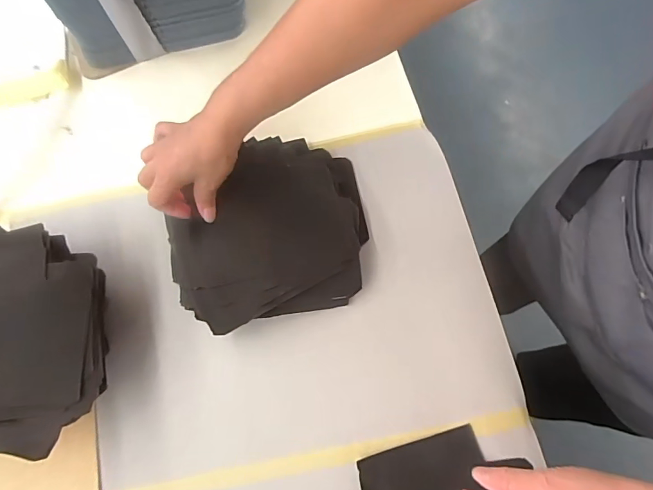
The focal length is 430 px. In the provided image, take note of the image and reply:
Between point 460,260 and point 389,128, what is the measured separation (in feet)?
0.621

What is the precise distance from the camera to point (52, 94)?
56.6 centimetres

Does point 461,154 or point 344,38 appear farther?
point 461,154

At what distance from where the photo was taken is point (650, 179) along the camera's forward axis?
13.04 inches

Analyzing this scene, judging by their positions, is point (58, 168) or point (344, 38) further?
point (58, 168)

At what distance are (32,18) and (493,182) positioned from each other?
1179mm

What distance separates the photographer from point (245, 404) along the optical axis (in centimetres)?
44.9

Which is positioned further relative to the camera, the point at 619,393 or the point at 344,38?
the point at 619,393

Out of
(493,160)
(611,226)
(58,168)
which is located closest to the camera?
(611,226)

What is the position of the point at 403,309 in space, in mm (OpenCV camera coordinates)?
(87, 73, 483)

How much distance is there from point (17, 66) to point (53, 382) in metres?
0.463

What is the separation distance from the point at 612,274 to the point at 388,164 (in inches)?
11.04

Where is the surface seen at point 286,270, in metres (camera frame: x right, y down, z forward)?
(-0.043, 0.027, 0.458)

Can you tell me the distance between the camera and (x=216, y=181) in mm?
428

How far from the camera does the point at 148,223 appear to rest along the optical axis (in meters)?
0.522

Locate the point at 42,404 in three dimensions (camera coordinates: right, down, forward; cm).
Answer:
(-27.0, 15.1, 40.5)

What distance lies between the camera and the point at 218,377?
1.506 ft

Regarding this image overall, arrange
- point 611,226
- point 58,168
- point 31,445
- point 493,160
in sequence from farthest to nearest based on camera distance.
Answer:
point 493,160 > point 58,168 > point 611,226 > point 31,445

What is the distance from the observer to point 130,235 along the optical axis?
521 millimetres

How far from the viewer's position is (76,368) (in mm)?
419

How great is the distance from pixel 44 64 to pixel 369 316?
557mm

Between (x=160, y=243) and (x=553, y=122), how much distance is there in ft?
4.177

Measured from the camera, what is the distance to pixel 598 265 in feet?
1.595
